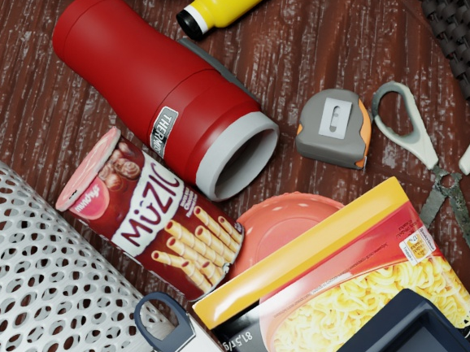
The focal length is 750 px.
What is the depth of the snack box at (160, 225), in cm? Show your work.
Opposite edges: (78, 164), (229, 270)
True span ~ 13.4 cm
Apparent span = sqrt((229 - 78)**2 + (270 - 164)**2) = 184 px
Distance = focal length * true span / apparent span = 750 * 13.4 / 184 = 54.6 cm
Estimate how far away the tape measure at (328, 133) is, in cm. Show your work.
Opposite edges: (338, 88), (339, 166)
True span ~ 6.2 cm
Apparent span = sqrt((339 - 338)**2 + (166 - 88)**2) = 78 px
Distance = focal length * true span / apparent span = 750 * 6.2 / 78 = 59.6 cm
